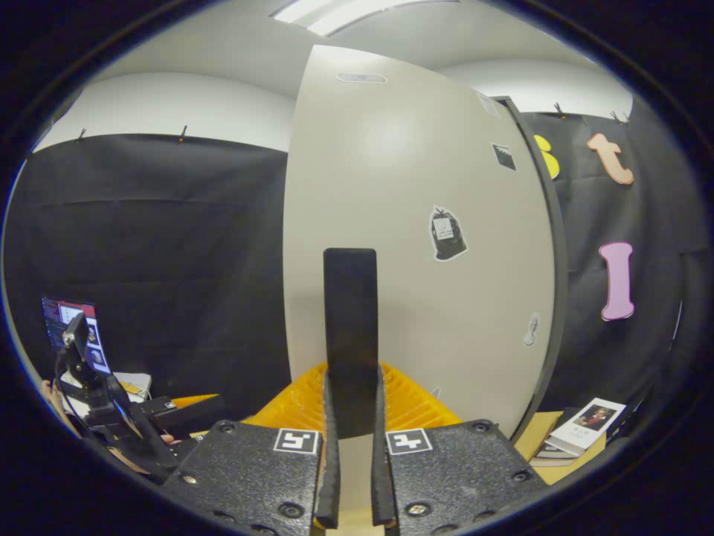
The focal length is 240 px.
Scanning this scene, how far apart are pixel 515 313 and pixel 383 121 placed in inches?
9.61

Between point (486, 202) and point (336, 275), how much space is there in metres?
0.17

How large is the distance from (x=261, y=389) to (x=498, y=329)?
608mm

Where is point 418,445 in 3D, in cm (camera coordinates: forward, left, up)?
(5.3, -1.9, -6.2)

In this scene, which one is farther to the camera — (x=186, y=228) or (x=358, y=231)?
(x=186, y=228)

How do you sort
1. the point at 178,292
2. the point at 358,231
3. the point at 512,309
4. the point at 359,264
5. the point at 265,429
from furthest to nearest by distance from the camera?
1. the point at 178,292
2. the point at 512,309
3. the point at 358,231
4. the point at 359,264
5. the point at 265,429

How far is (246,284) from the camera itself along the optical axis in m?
0.55

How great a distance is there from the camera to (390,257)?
0.526ft

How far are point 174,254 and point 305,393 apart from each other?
51.6 centimetres

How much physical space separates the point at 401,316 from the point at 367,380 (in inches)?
2.34

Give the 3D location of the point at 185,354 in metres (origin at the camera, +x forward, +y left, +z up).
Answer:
(0.429, 0.411, -0.233)

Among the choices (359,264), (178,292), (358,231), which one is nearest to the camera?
(359,264)

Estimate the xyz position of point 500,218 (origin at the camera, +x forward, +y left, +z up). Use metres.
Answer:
(0.202, -0.143, 0.056)

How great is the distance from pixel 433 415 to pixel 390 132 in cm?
21.4

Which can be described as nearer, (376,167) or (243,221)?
(376,167)

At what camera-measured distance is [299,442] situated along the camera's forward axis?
55 millimetres

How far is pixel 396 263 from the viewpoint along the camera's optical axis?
161 millimetres

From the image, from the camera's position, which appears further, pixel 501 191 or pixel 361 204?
pixel 501 191

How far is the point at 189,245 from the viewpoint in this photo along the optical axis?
45.5 cm

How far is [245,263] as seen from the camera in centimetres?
55.5

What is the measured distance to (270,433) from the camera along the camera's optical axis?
5.8cm

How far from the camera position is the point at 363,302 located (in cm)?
11.9

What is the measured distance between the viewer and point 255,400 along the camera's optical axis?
521mm
